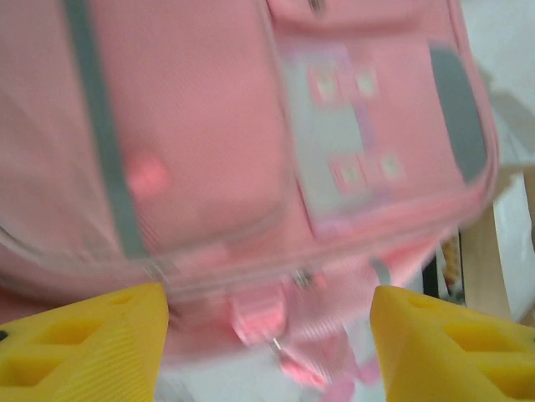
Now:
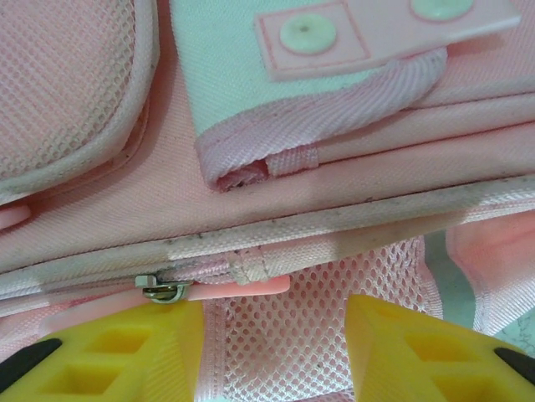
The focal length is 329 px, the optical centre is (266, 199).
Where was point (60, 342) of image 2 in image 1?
on the gripper
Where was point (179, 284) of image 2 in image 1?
moved
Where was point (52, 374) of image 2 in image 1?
on the gripper
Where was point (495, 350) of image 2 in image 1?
on the gripper
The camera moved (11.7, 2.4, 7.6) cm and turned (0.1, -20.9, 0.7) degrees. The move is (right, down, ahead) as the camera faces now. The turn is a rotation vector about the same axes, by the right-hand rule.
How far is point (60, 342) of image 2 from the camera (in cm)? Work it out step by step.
In image 1: it moves with the camera, so can't triangulate
Depth ≈ 6.2 cm
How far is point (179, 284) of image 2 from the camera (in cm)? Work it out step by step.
In image 1: it moved, so can't triangulate
Depth ≈ 7.3 cm
